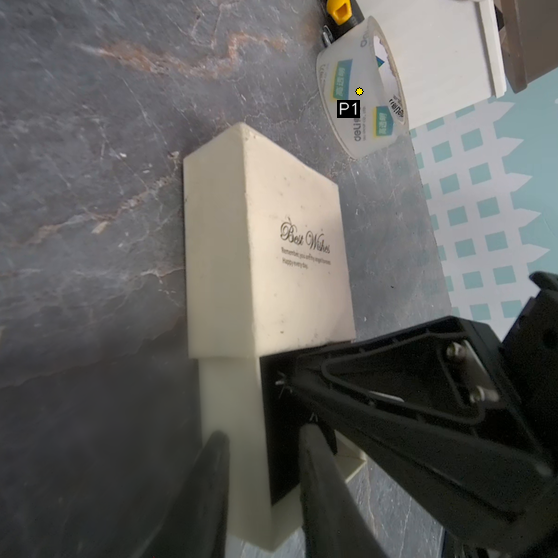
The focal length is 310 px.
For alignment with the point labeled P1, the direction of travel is right.
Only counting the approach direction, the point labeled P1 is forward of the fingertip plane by 9.4 inches.
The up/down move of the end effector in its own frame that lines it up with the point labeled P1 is 3.8 inches up.
